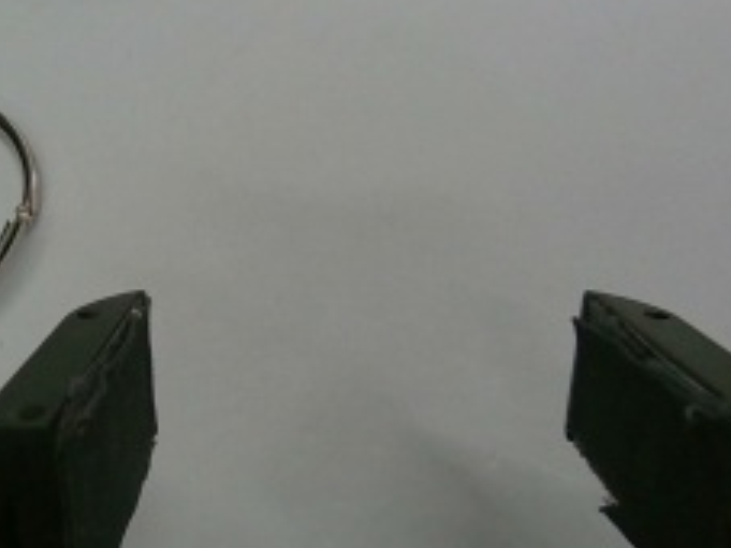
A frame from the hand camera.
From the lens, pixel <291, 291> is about 14.8 cm away.
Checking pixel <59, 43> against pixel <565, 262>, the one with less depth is pixel <565, 262>.
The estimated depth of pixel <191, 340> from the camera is 14.0 cm.
